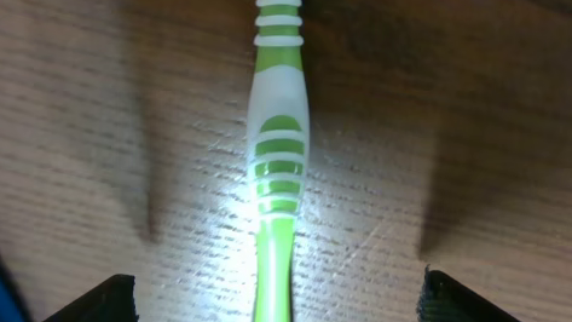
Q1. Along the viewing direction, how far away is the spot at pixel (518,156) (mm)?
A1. around 93 millimeters

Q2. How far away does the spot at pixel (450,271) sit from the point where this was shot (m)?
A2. around 0.108 meters

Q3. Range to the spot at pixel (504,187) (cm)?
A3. around 9.7 centimeters

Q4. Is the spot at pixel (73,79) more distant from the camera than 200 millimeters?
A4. no

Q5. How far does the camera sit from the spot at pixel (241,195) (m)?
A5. around 0.098 meters

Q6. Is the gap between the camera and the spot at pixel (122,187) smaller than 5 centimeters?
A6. no

